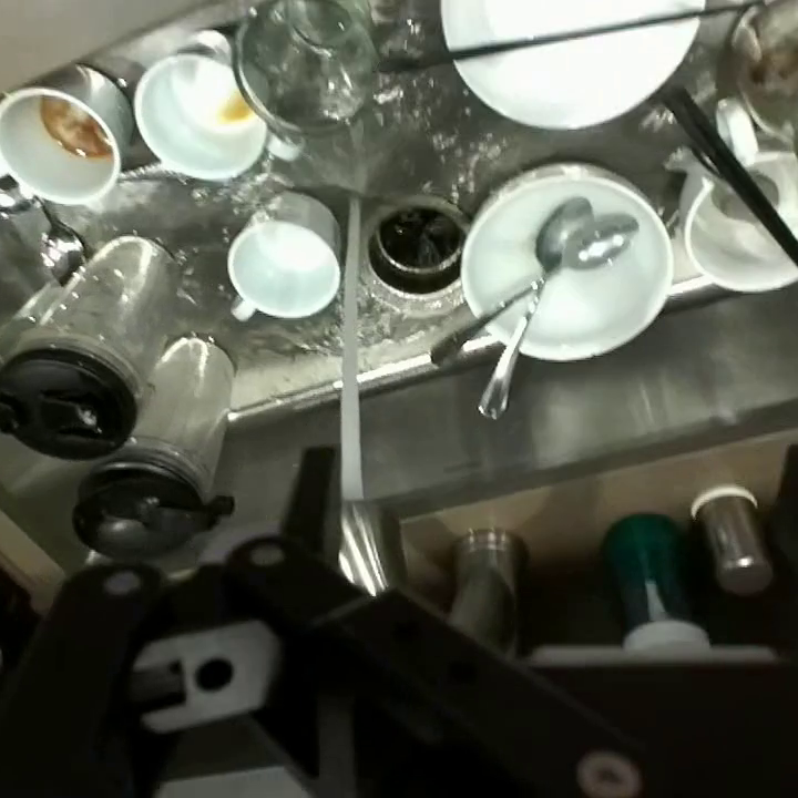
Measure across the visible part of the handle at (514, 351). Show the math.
Physical size ≈ 11.5 cm
Edge pixels: (487, 417), (540, 290)
Apparent size = sqrt((540 - 487)^2 + (417 - 290)^2) = 138 px
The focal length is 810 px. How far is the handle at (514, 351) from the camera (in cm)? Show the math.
Depth = focal length * physical size / apparent size = 810 * 11.5 / 138 = 67.5 cm
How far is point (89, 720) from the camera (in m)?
0.084
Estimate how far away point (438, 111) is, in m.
0.601
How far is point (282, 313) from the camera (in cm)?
66.7
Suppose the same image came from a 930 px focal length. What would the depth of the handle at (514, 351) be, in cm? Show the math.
Depth = focal length * physical size / apparent size = 930 * 11.5 / 138 = 77.5 cm
